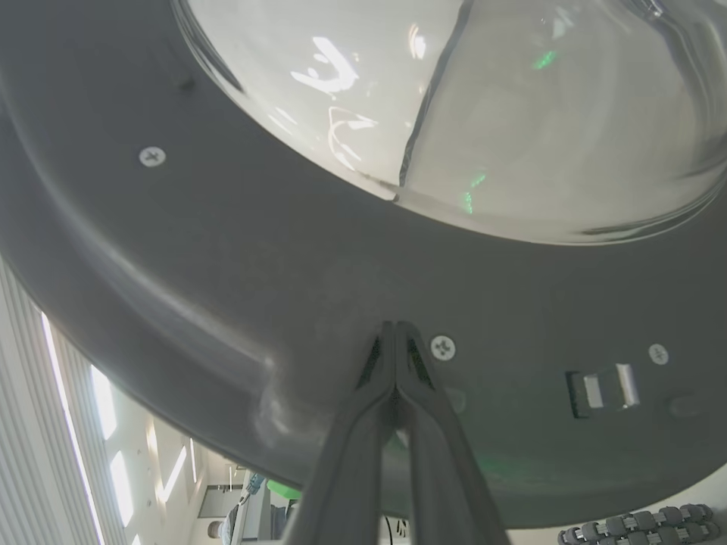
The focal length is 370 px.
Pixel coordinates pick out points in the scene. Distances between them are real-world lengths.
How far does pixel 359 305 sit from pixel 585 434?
0.087m

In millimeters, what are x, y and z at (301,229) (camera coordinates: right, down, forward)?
(-22, -15, 132)

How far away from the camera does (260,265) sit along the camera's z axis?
0.123 m

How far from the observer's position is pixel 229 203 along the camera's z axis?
0.132m

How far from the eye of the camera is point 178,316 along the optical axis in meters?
0.114

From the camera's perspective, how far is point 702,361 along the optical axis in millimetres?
133

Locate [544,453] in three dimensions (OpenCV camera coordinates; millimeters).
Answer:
(58, 58, 112)

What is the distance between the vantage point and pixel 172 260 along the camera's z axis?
0.120 m

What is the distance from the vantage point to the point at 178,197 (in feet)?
0.426

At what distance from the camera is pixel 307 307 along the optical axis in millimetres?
119

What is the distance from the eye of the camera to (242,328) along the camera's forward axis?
11.3 centimetres

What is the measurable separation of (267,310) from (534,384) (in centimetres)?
9.2

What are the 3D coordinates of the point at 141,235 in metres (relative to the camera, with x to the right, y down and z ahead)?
(-0.071, -0.012, 0.124)

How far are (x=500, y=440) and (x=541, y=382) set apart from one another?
26 mm

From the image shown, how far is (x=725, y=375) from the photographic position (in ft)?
0.430
